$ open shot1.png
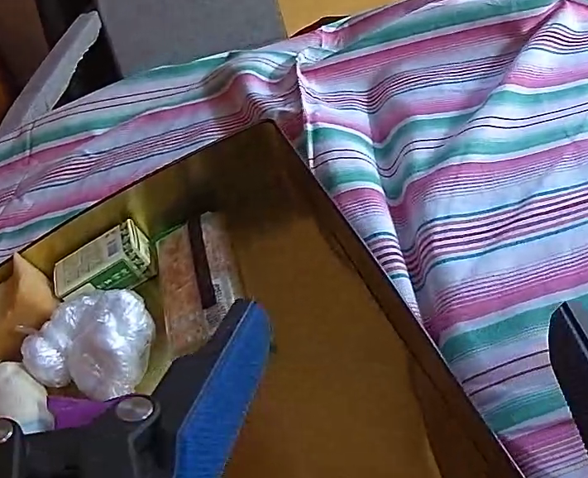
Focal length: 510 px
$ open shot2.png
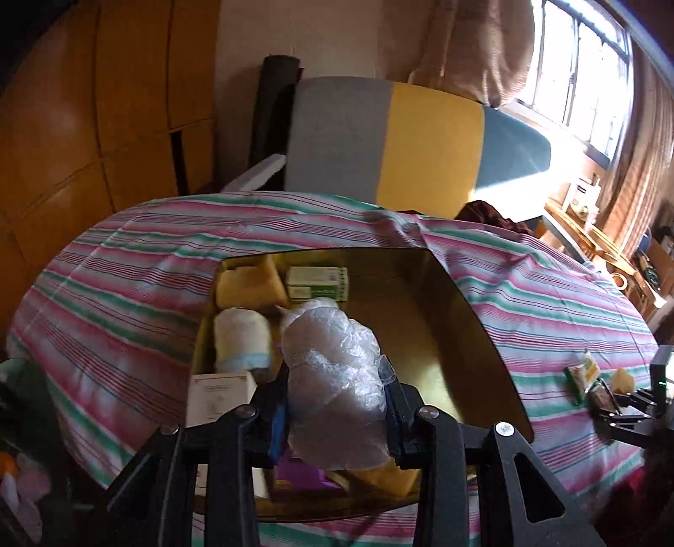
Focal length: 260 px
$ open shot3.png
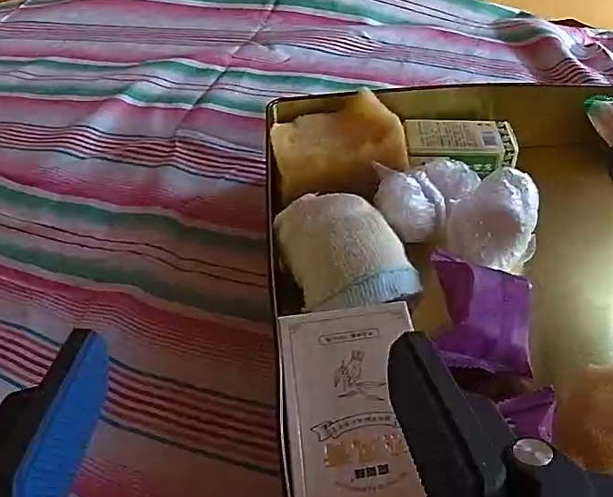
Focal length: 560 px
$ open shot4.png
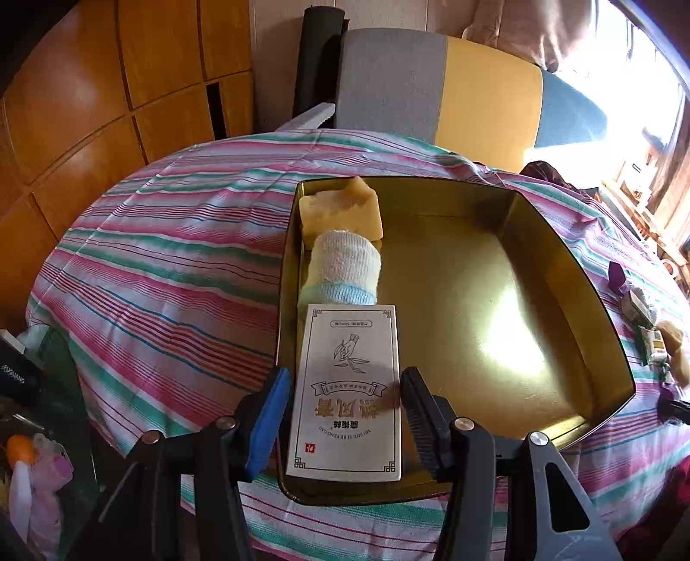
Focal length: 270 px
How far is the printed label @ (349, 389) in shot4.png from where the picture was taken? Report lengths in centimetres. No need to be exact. 12 cm
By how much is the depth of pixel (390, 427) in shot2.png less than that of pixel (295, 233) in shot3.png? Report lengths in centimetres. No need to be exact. 19 cm
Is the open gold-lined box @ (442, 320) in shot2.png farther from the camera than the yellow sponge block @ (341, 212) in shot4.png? yes
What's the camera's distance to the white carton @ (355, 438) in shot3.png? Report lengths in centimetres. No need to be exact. 18 cm
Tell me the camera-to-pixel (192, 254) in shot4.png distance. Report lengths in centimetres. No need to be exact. 26 cm
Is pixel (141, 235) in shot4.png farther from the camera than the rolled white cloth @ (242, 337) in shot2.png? yes
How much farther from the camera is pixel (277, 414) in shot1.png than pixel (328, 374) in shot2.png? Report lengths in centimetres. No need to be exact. 17 cm
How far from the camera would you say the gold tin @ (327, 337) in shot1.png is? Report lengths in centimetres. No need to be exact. 27 cm
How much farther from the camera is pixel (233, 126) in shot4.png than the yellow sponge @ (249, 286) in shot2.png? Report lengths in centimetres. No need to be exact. 63 cm
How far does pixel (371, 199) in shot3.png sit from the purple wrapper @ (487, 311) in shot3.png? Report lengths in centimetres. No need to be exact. 10 cm
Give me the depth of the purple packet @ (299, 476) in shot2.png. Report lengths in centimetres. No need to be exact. 15 cm
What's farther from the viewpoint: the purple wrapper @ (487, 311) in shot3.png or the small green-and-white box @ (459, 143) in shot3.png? the small green-and-white box
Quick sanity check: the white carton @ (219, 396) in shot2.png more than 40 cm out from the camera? no
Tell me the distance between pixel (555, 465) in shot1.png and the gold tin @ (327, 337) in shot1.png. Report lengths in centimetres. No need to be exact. 14 cm
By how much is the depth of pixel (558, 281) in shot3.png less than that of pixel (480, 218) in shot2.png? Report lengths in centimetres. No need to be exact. 35 cm
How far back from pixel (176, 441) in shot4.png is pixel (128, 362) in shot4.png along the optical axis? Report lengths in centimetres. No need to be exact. 11 cm
